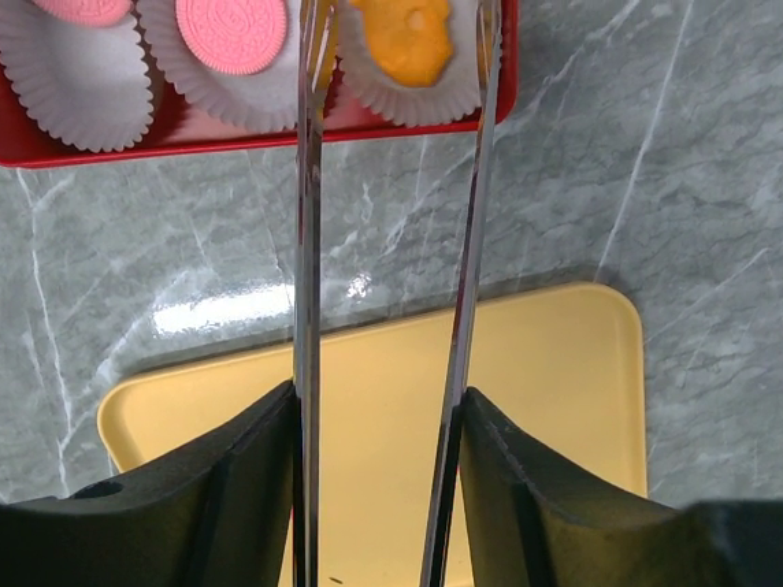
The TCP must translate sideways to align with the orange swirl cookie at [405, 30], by 0.5 cm to the right.
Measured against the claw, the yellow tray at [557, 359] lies right.
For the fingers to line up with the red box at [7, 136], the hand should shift 14.8 cm to the left.
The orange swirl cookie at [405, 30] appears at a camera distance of 21.8 cm.
